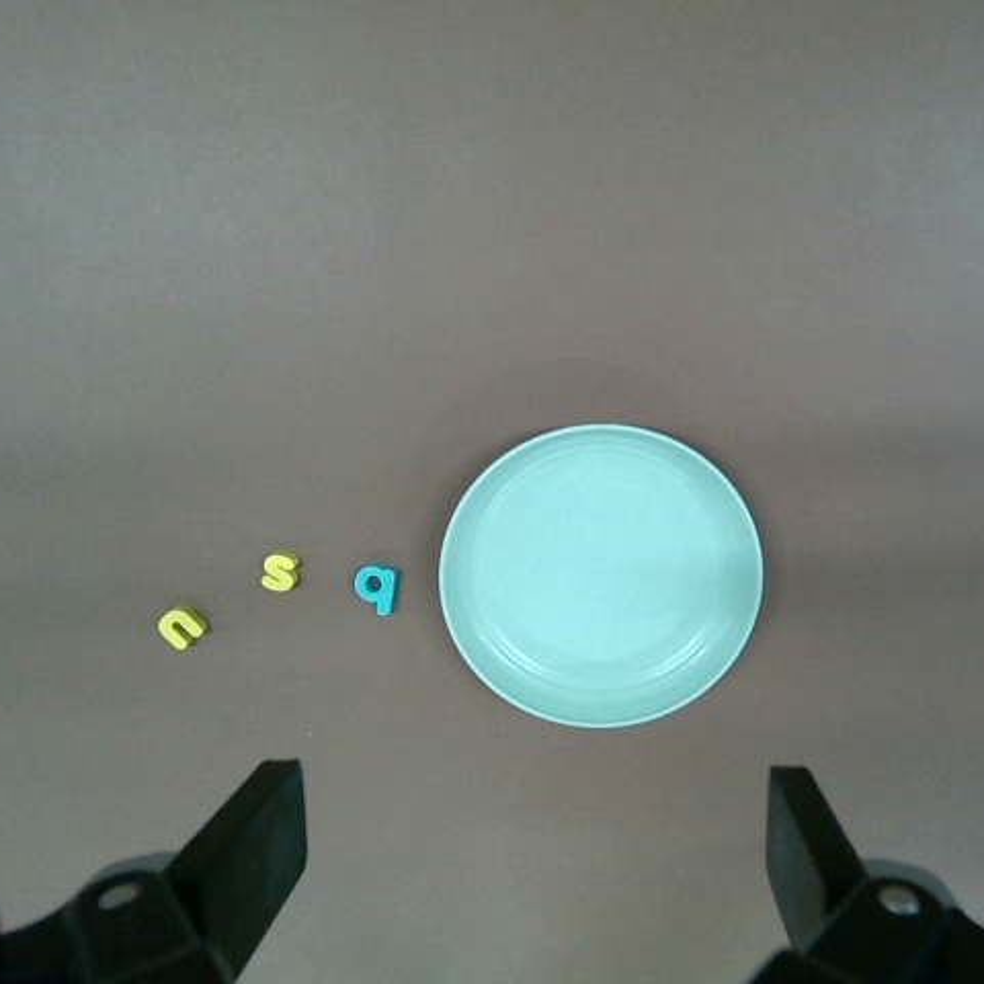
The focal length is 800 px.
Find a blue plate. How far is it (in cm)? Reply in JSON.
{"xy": [601, 558], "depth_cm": 50.6}
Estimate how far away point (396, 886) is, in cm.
57.2
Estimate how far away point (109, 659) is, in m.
0.521
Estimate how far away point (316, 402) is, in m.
0.480
